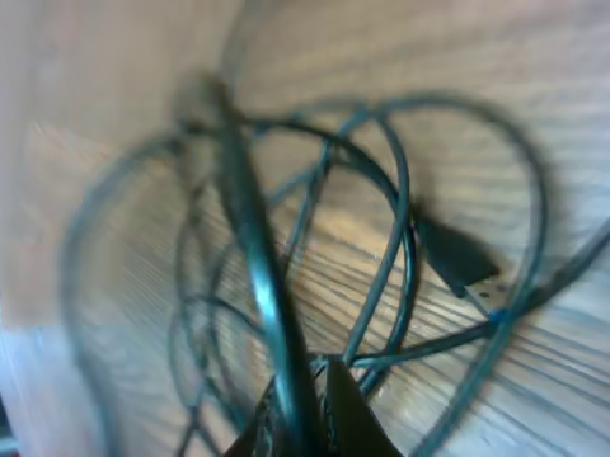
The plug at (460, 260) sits 149 mm from the camera.
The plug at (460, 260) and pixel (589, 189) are 47 mm apart.
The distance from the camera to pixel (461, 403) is 149 mm.
